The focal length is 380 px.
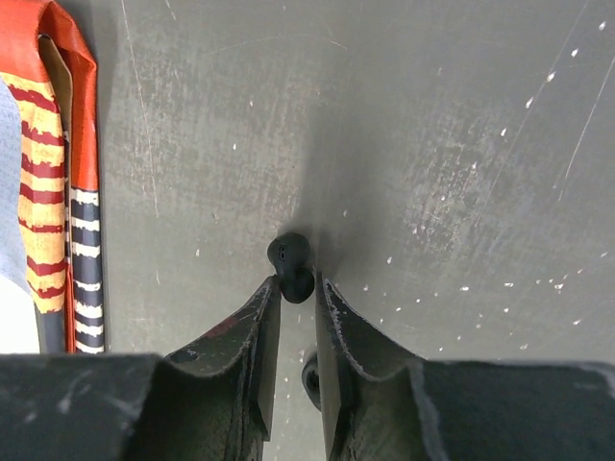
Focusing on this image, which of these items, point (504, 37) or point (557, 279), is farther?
point (557, 279)

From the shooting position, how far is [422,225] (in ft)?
0.449

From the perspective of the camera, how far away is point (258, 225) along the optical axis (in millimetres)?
147

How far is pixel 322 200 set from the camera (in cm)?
13.9

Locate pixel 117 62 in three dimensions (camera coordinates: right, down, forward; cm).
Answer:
(-6.7, -6.0, 13.1)

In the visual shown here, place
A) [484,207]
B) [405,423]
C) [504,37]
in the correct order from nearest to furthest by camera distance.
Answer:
[405,423]
[504,37]
[484,207]

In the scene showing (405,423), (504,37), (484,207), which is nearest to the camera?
(405,423)

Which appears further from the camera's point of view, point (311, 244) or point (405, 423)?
point (311, 244)

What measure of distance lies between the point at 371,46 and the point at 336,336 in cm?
8.9

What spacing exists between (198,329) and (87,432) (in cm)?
14.7

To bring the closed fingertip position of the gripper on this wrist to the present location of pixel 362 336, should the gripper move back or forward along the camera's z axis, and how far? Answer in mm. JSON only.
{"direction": "back", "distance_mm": 61}

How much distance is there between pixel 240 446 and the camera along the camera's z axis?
65 mm

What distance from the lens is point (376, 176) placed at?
133 millimetres

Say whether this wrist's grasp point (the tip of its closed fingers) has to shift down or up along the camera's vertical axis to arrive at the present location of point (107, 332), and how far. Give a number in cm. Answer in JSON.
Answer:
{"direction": "down", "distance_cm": 2.8}

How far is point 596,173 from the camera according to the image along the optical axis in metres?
0.121

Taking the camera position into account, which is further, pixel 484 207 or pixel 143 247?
pixel 143 247

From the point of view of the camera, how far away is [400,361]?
2.80 inches

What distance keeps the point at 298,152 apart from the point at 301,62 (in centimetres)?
2.9

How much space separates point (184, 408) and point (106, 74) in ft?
0.441

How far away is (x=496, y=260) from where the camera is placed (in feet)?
0.452

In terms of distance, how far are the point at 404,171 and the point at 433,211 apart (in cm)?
1.8

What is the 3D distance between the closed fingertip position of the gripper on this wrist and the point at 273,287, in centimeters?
2.3

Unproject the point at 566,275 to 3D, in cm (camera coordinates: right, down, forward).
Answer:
(9.5, 1.5, 13.6)

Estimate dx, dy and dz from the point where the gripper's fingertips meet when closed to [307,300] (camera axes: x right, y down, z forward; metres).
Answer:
(0.004, 0.007, 0.007)

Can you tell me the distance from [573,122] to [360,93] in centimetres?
6.7

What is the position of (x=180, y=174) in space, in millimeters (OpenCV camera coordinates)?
(-49, -23, 143)

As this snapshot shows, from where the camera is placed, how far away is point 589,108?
0.115 meters
